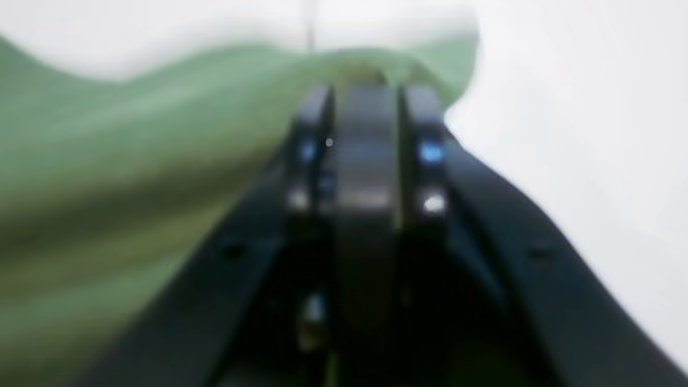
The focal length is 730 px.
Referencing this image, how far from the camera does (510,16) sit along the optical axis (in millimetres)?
223

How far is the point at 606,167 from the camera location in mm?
219

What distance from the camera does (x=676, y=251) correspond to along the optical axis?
0.22 meters

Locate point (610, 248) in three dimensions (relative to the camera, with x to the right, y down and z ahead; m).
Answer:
(0.082, 0.017, 0.217)

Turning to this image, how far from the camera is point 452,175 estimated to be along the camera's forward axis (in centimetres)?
9.7

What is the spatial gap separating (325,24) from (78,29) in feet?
0.24

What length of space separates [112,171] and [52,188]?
0.053ft

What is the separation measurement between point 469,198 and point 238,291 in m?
0.03

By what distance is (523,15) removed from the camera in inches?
8.77

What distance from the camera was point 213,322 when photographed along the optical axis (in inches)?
2.89

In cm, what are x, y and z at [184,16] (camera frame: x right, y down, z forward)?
(-4.8, -5.3, 22.2)

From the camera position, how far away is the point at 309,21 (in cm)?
22.2

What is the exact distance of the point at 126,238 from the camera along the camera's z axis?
0.20 metres

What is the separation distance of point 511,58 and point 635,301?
8.3 centimetres

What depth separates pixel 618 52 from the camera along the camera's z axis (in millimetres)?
222

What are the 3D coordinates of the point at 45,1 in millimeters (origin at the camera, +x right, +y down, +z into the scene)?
(-89, -57, 222)
